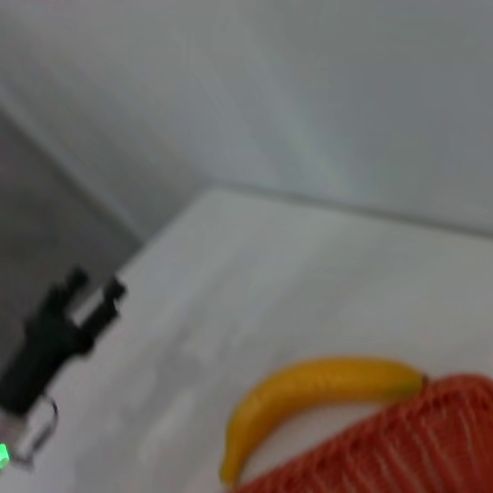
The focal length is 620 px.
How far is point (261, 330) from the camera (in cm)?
64.1
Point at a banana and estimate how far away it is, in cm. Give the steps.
Pixel: (310, 385)
Edge pixels: (224, 446), (389, 359)
Span in pixels = √((389 - 224)² + (446 - 359)²) = 187 px
Physical span ≈ 15.9 cm
Depth = focal length · physical span / span in pixels = 620 · 15.9 / 187 = 52.7 cm
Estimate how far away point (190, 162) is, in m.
0.88
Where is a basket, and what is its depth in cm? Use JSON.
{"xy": [444, 443], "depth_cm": 39.1}
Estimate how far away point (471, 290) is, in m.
0.53
